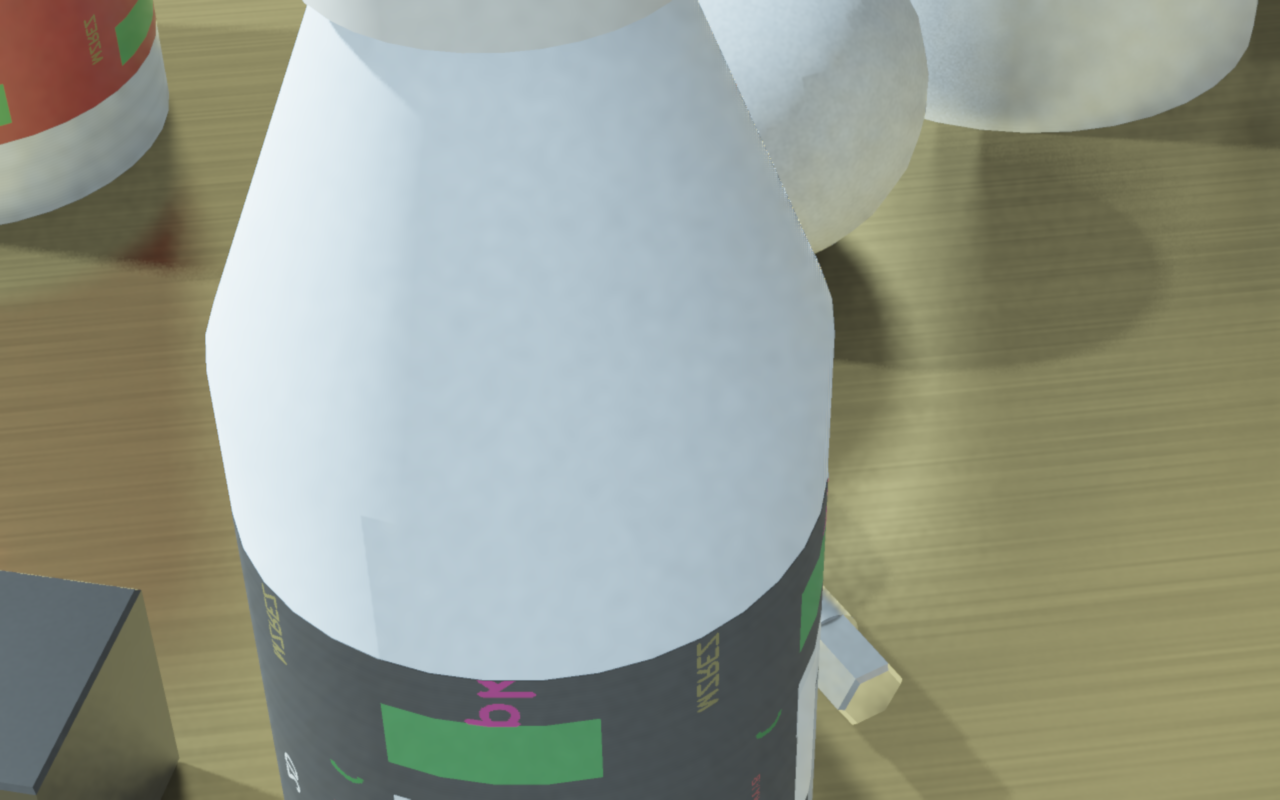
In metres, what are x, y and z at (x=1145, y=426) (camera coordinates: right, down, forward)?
(0.073, 0.004, 0.332)

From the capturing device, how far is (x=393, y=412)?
162mm

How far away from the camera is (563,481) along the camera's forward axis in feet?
0.532

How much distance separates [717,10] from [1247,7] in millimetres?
120

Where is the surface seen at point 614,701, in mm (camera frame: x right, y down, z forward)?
(-2, 23, 176)

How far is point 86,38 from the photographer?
0.365m

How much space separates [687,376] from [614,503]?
1.0 cm

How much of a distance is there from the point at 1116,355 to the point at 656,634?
0.186 metres

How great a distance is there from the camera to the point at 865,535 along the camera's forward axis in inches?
12.43

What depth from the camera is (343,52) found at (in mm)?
156

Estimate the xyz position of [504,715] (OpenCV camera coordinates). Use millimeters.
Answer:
(-10, 24, 176)

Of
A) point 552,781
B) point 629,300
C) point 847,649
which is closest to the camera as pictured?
point 629,300

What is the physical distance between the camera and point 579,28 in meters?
0.149

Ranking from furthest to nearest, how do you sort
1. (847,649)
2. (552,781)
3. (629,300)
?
(847,649) > (552,781) > (629,300)

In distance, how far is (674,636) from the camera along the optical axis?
175mm

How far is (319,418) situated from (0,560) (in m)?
0.165

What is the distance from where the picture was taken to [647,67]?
156 millimetres

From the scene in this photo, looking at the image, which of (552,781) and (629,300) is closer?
(629,300)

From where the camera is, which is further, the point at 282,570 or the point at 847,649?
the point at 847,649

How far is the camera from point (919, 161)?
1.257 feet

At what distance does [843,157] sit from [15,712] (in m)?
0.143

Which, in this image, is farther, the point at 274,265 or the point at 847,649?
the point at 847,649

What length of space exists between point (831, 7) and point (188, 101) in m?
0.130
